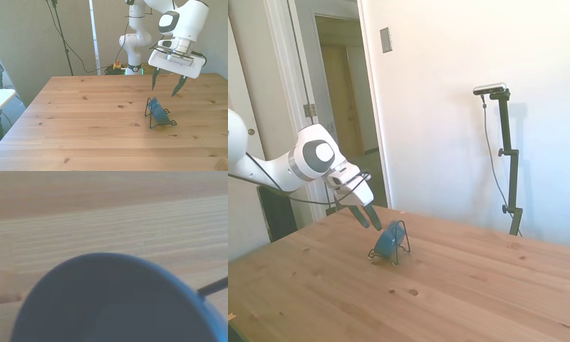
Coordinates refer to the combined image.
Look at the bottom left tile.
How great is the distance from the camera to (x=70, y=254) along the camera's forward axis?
1.013 ft

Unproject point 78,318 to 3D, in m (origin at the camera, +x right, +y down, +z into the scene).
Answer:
(-0.020, 0.035, 0.254)

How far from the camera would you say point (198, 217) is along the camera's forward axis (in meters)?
0.35

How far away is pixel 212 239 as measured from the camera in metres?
0.34

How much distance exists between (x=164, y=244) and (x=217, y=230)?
47 millimetres

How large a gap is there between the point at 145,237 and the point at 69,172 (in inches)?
2.83

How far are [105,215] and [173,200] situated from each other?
5.5cm

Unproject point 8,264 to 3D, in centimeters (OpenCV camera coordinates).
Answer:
(-6.7, 0.5, 29.4)

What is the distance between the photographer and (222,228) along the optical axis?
0.35 m

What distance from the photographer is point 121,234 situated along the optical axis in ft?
1.07

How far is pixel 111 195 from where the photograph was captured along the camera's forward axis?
337mm

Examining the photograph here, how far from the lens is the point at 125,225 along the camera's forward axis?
32.9 cm

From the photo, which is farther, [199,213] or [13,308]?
[199,213]

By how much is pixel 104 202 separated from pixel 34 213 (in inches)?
2.01

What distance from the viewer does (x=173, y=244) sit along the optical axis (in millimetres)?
333
